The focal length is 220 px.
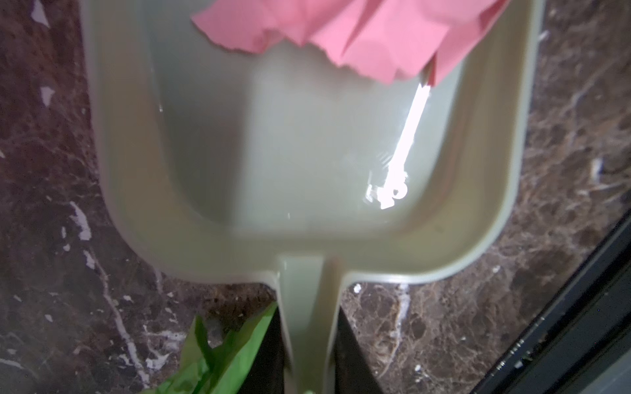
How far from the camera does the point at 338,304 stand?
0.232 ft

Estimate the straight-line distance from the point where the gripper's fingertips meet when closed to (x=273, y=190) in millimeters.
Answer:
53

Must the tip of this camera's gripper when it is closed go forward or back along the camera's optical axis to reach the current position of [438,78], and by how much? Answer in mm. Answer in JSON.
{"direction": "back", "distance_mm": 17}

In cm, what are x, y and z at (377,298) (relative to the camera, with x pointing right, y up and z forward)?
(3.8, -5.6, 12.2)

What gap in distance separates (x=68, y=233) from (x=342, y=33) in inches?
6.33

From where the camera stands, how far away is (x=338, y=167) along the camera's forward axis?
90mm

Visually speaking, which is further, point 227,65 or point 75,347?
point 75,347

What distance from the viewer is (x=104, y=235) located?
11.7 cm

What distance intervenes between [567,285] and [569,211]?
4.2 centimetres

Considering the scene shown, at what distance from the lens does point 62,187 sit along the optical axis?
108 millimetres

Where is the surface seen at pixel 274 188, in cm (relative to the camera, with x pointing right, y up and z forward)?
(-1.4, 0.1, 9.1)

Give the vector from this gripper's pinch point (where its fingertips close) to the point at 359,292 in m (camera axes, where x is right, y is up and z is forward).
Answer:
(0.028, -0.001, 0.027)

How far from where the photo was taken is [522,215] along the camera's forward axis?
10.2 cm

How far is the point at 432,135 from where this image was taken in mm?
86

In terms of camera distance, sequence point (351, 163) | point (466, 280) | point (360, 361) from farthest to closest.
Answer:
point (466, 280) → point (351, 163) → point (360, 361)

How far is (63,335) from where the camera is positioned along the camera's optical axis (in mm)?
145

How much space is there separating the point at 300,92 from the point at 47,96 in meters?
0.11

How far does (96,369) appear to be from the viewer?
0.16 m

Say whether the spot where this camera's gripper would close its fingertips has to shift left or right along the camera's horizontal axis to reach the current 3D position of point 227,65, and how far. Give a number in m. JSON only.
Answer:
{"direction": "left", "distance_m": 0.029}

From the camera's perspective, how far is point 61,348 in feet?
0.49

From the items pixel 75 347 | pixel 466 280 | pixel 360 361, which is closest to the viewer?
pixel 360 361

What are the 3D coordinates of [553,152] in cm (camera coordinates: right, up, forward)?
(10.1, 1.5, 9.2)

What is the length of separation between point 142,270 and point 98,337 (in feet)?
0.23

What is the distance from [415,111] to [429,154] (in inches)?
0.66

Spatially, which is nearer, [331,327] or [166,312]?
[331,327]

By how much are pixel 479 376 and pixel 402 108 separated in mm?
167

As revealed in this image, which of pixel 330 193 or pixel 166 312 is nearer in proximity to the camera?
pixel 330 193
